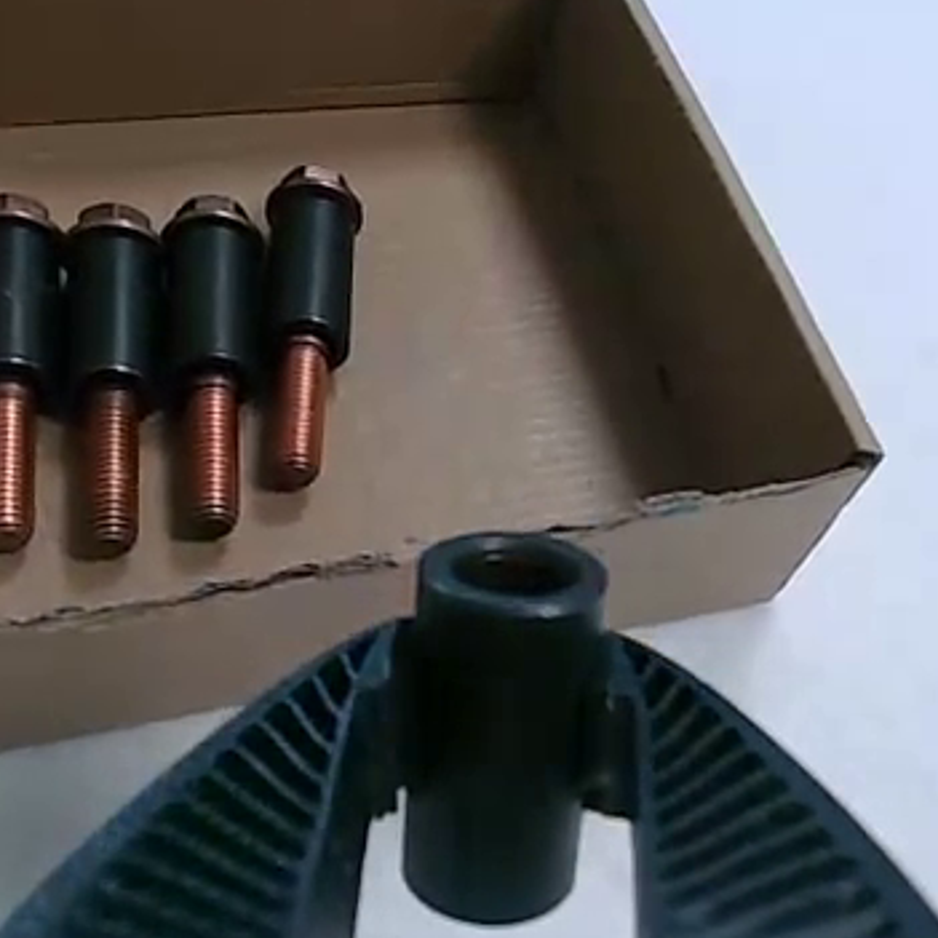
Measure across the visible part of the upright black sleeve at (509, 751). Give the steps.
Physical size ~ 4.2 cm
Edge pixels: (509, 535), (509, 923)
Size in the image = 923 - 535 = 388 px
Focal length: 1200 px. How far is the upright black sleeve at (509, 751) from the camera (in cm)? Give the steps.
Distance = focal length * physical size / size in the image = 1200 * 4.2 / 388 = 13.0 cm
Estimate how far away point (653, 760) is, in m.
0.108
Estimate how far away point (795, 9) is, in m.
0.355
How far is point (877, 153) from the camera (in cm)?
32.3
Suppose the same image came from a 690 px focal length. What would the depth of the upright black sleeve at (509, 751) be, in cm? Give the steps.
Distance = focal length * physical size / size in the image = 690 * 4.2 / 388 = 7.5 cm
